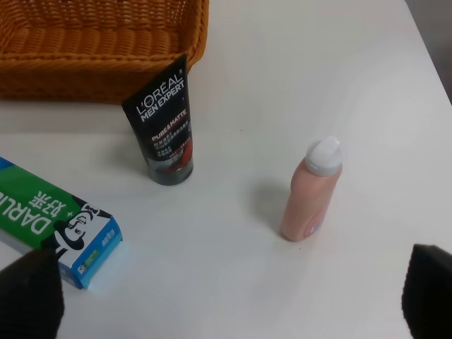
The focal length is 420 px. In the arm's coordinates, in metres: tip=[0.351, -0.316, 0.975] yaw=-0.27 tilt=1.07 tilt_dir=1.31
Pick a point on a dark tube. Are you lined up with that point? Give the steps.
Dark tube: at (163, 126)
Going straight down, the gripper lands: below the image
Gap right in the image: about -0.060 m
Gap up in the image: about 0.217 m
Image right, in the arm's axes = (cos(yaw), sin(yaw)) = (cos(-0.27), sin(-0.27)) = (0.964, -0.267)
Image up, in the arm's axes = (-sin(yaw), cos(yaw)) = (0.267, 0.964)
Move = gap right * image right + gap up * image up = -0.060 * (0.964, -0.267) + 0.217 * (0.267, 0.964) = (0.000, 0.225) m
Goal = tip + move = (0.351, -0.316) + (0.000, 0.225) = (0.351, -0.091) m
Length of the move = sqrt(0.000^2 + 0.225^2) = 0.225 m
Lined up (within 0.02 m)? 0.225 >= 0.02, so no
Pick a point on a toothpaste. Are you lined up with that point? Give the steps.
Toothpaste: at (53, 227)
Going straight down, the gripper lands: below the image
Gap right in the image: about -0.153 m
Gap up in the image: about 0.142 m
Image right, in the arm's axes = (cos(yaw), sin(yaw)) = (cos(-0.27), sin(-0.27)) = (0.964, -0.267)
Image up, in the arm's axes = (-sin(yaw), cos(yaw)) = (0.267, 0.964)
Move = gap right * image right + gap up * image up = -0.153 * (0.964, -0.267) + 0.142 * (0.267, 0.964) = (-0.110, 0.178) m
Goal = tip + move = (0.351, -0.316) + (-0.110, 0.178) = (0.241, -0.138) m
Length of the move = sqrt((-0.110)^2 + 0.178^2) = 0.209 m
Lined up (within 0.02 m)? 0.209 >= 0.02, so no
